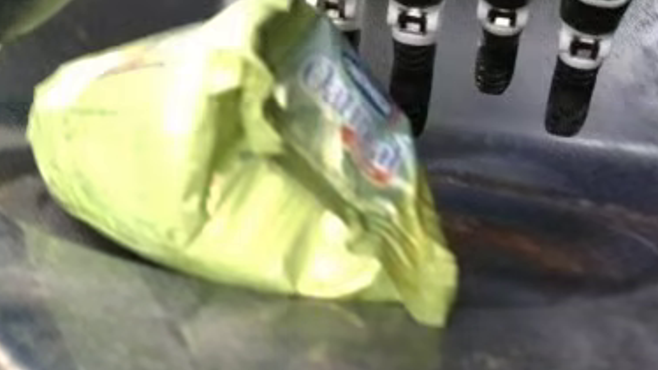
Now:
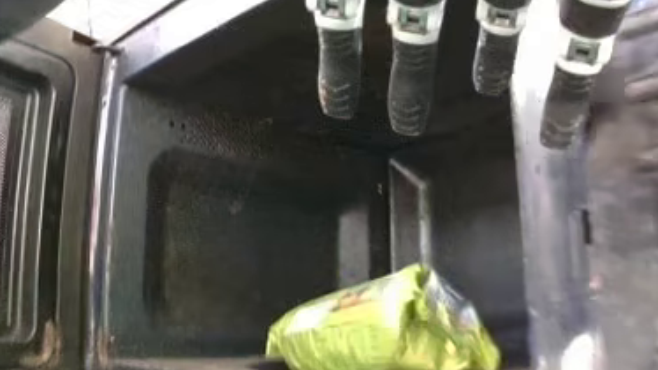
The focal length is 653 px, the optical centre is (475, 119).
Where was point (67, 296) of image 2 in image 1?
out of view
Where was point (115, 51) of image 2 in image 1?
out of view
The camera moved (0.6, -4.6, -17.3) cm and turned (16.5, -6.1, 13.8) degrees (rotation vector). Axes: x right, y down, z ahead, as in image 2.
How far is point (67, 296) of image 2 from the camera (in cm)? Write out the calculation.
In image 1: out of view, so can't triangulate
Depth ≈ 34.6 cm
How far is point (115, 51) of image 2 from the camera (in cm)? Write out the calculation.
In image 1: out of view, so can't triangulate
Depth ≈ 39.6 cm
